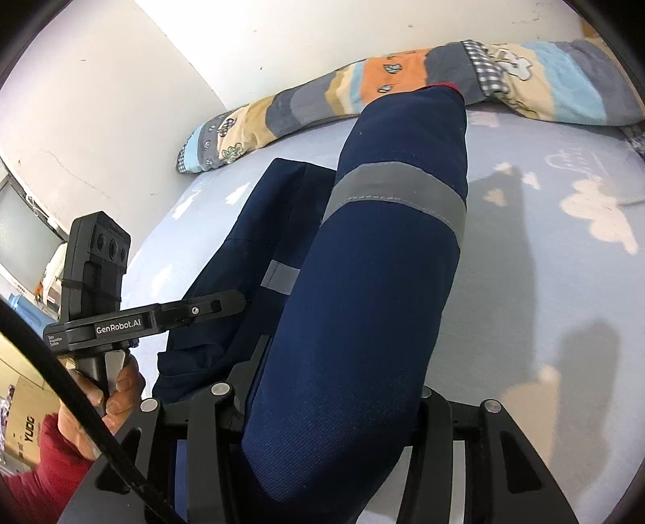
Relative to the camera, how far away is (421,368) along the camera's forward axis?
0.239ft

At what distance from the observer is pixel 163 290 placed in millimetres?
441

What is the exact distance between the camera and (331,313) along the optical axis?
7.8cm

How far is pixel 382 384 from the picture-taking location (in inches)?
2.55

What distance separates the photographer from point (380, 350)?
0.228 ft

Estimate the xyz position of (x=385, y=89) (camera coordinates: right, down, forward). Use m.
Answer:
(0.149, -0.413, 0.419)

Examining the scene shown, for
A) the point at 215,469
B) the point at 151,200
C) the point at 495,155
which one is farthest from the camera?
the point at 151,200

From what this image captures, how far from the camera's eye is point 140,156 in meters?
0.799

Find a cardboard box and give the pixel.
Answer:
(24, 423)

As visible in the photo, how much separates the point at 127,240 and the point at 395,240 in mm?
239

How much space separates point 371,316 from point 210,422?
5.9cm

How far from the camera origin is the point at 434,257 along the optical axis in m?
0.089

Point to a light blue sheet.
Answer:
(544, 282)

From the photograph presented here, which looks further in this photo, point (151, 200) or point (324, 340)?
point (151, 200)

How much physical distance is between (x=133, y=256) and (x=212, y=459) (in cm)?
113.1

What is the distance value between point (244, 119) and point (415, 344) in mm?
870

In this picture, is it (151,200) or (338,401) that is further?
(151,200)

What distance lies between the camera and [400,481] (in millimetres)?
114

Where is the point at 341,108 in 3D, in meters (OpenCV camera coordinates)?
(0.058, -0.418, 0.515)
